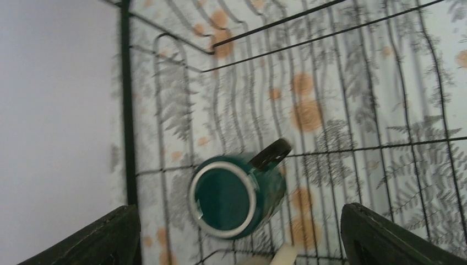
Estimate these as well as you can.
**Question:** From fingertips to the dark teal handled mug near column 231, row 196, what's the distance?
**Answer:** 5.2 in.

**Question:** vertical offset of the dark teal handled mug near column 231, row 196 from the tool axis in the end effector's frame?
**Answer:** Down by 3.1 in.

